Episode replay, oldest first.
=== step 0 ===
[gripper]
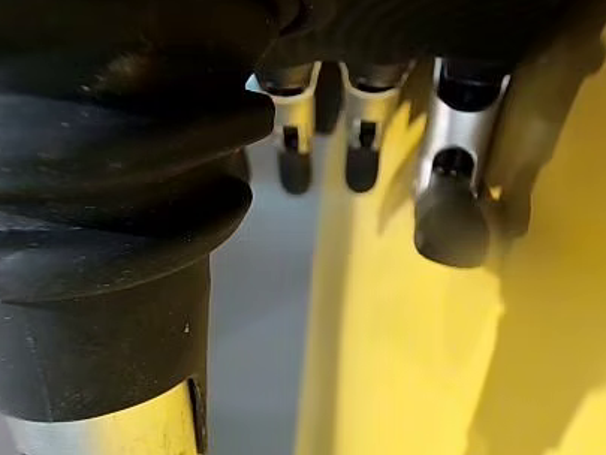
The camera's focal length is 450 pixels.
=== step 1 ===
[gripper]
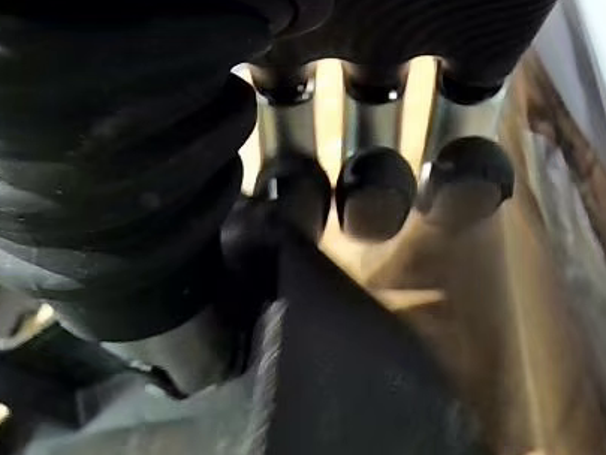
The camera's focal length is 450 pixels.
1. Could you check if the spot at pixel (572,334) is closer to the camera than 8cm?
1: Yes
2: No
2: No
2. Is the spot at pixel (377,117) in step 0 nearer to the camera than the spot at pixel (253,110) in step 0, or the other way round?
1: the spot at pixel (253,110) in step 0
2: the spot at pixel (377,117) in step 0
1: the spot at pixel (253,110) in step 0
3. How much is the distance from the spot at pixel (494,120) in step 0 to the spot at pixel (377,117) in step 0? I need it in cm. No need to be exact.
5cm
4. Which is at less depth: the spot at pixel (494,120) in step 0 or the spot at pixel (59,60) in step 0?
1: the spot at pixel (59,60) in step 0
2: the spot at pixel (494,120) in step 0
1: the spot at pixel (59,60) in step 0
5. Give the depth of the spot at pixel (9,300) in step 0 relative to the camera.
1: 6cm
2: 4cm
1: 6cm
